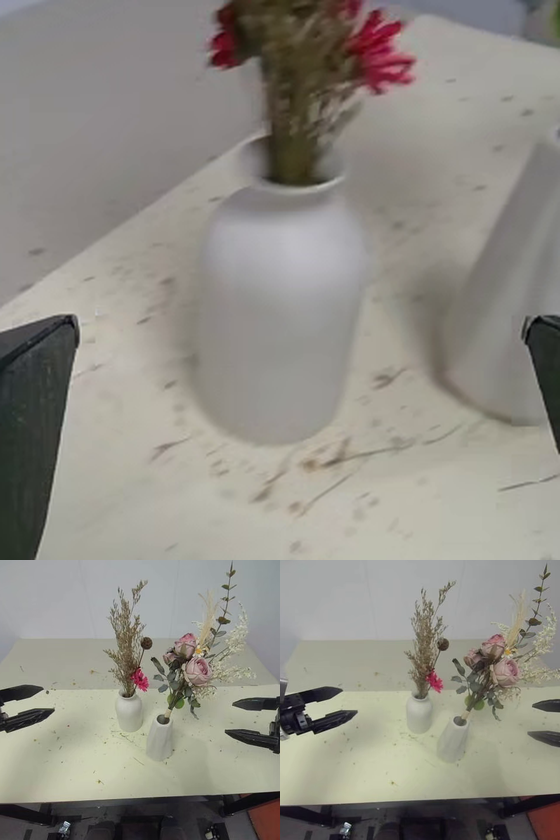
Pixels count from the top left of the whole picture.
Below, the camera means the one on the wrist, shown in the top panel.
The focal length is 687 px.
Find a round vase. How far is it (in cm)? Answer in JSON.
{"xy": [277, 307], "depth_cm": 29.1}
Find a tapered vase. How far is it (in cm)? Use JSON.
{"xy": [549, 271], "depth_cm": 30.6}
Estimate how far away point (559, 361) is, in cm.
9.5
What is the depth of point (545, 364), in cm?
10.0
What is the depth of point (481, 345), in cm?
33.3
